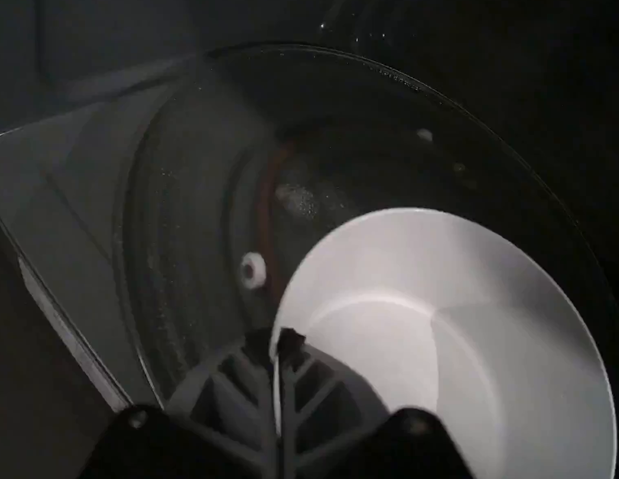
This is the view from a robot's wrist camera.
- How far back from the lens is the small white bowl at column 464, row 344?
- 17 centimetres
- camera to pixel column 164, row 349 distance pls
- 13 centimetres
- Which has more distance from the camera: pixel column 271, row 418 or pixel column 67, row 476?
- pixel column 67, row 476
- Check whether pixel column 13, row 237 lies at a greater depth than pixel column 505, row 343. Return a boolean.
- false
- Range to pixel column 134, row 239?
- 15 centimetres
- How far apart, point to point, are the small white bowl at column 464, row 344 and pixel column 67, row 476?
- 17 centimetres
